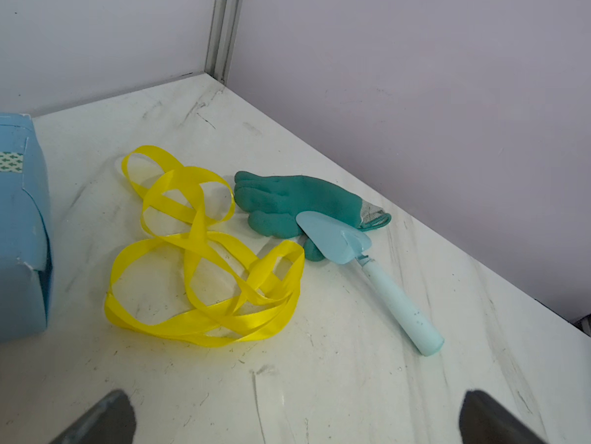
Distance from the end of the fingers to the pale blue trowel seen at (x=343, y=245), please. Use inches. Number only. 10.4
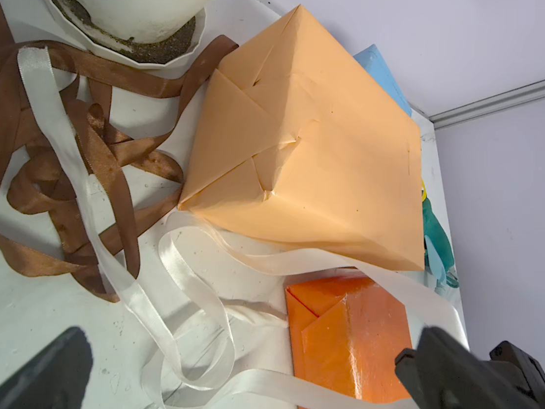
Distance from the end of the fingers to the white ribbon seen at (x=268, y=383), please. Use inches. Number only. 11.3
